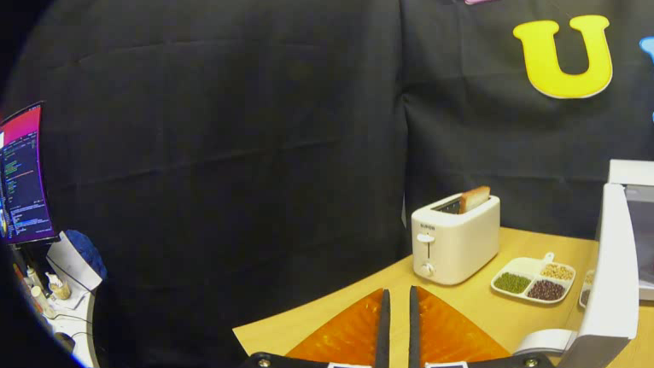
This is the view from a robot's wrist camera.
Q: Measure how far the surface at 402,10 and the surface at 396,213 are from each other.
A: 96.0 cm
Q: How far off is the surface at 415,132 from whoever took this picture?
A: 96.4 cm
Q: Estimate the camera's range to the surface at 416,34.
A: 89.4 cm
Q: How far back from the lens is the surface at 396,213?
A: 99.1 cm
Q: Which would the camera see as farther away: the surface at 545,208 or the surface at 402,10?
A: The surface at 402,10
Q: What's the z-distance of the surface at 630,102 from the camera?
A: 36.3 cm
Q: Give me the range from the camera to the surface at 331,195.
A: 84.7 cm
